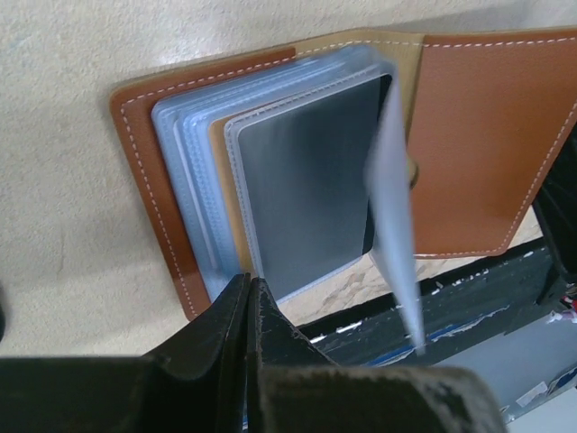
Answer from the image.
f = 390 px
1. From the camera, how far is the surface at (x=343, y=277)? I need it in mm.
It's 214 mm away.
2. Give me the range from the camera to the surface at (x=251, y=230). I need it in mm.
Close to 132 mm.
3. At what distance from the camera does the surface at (x=141, y=226) appear? I need it in mm.
Depth: 136 mm.
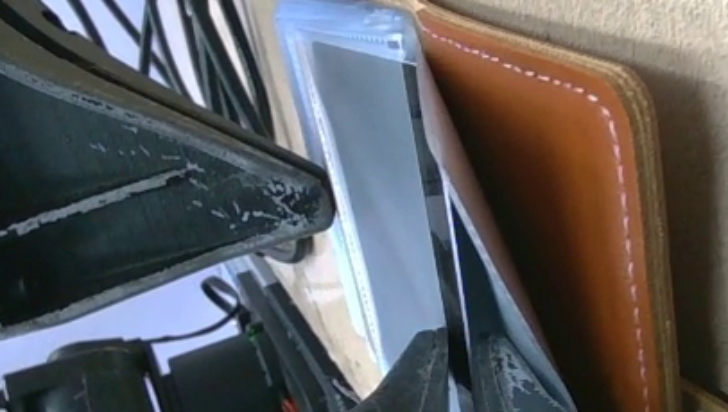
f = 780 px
4. From the camera, how far is the surface at (x=719, y=248)? I need it in mm.
It's 83 mm away.
5. Give me the range from the camera to the surface at (x=346, y=203). I need it in mm.
Close to 195 mm.
6. At what distance from the camera does the surface at (x=535, y=58) appear? I need it in mm.
Depth: 98 mm.
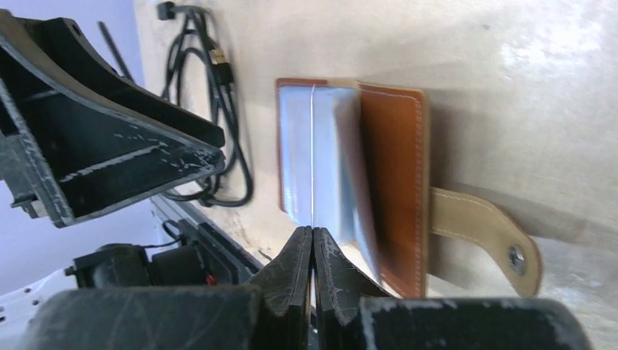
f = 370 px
7. From the camera, how far is the surface at (x=287, y=211)? I need it in mm.
It's 282 mm away.
8. Give me the range from the camera to the surface at (x=228, y=60). I need it in mm.
Close to 346 mm.
9. At what distance from the camera does the surface at (x=62, y=78) appear? I need it in mm.
Depth: 169 mm.
